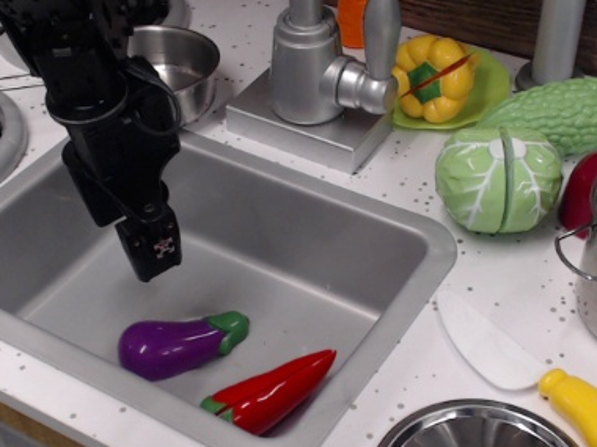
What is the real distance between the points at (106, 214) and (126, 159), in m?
0.079
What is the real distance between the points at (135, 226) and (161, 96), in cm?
6.7
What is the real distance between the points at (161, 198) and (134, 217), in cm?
2.2
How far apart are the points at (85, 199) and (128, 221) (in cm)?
6.4
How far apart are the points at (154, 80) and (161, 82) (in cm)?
0.4
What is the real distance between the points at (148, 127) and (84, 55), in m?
0.058
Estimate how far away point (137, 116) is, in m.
0.473
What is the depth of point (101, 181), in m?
0.487
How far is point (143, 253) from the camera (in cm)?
49.8
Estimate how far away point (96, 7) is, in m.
0.413
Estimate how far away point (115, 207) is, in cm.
55.8
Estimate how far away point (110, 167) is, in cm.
48.3
